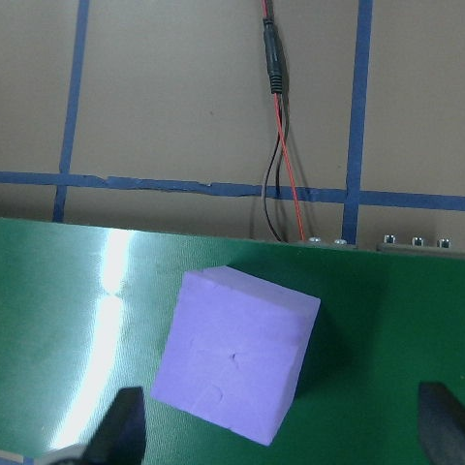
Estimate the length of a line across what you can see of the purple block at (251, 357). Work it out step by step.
True span ≈ 6.3 cm
Opposite edges: (168, 334), (301, 371)
Span in pixels = √((301 − 168)² + (371 − 334)²) = 138 px
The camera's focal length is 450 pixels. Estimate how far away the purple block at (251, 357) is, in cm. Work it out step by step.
Distance = focal length × true span ÷ span in pixels = 450 × 6.3 ÷ 138 = 20.5 cm
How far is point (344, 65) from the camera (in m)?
0.329
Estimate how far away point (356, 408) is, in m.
0.243
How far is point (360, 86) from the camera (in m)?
0.325
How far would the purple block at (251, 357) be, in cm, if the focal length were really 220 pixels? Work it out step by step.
Distance = focal length × true span ÷ span in pixels = 220 × 6.3 ÷ 138 = 10.0 cm
